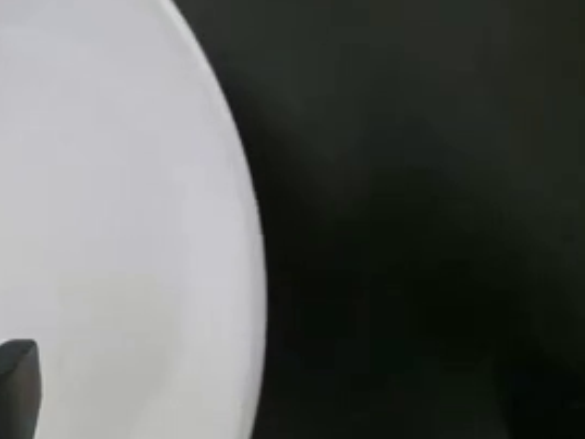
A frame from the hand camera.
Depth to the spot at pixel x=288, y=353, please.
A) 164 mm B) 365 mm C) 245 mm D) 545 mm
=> A) 164 mm
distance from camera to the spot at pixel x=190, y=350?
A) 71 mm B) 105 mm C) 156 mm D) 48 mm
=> C) 156 mm
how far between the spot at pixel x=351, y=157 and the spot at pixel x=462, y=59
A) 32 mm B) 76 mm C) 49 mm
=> A) 32 mm
